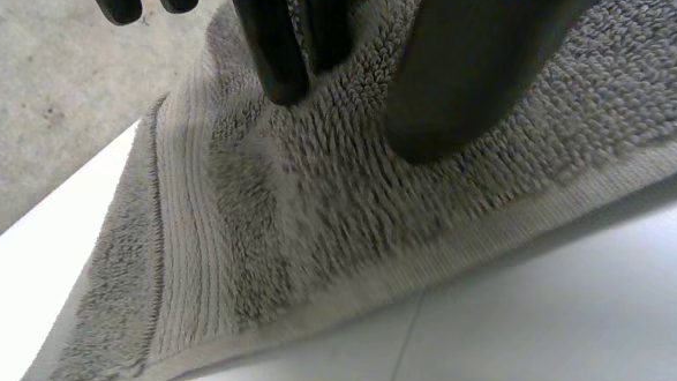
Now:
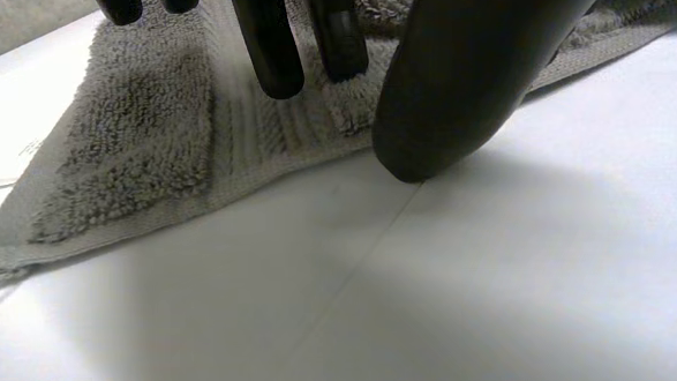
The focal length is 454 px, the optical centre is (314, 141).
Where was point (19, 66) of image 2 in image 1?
[22, 244]
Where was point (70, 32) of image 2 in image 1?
[65, 194]
